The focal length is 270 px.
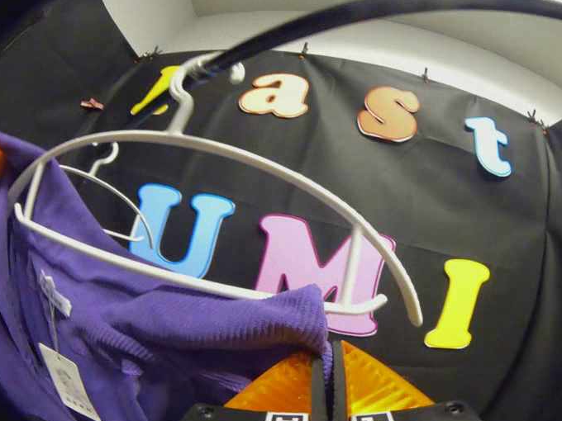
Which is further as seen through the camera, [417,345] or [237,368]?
[417,345]

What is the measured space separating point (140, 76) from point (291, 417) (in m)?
1.29

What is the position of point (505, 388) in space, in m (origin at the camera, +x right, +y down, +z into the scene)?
(0.643, 0.621, 0.389)

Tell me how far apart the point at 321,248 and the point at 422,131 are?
52.2 centimetres

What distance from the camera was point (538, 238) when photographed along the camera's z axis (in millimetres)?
541

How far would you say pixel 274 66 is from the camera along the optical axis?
2.791 feet

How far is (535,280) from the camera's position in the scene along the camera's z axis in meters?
0.50

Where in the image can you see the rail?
(416, 1)

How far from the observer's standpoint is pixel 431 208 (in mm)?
628

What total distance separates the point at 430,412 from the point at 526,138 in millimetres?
1161

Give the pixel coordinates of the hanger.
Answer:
(209, 158)

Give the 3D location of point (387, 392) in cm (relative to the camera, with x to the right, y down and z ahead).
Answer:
(3.9, 8.4, 7.6)

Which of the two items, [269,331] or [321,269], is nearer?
[269,331]

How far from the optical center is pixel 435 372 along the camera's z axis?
47.0 cm

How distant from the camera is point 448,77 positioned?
0.83 m

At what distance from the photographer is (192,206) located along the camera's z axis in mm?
698

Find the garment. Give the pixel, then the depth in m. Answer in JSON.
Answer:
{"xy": [143, 330], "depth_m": 0.134}

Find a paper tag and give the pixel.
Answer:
[69, 385]

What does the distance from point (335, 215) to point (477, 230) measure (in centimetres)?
41.3

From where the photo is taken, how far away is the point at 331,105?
766mm

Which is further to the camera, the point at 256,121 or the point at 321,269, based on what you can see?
the point at 256,121
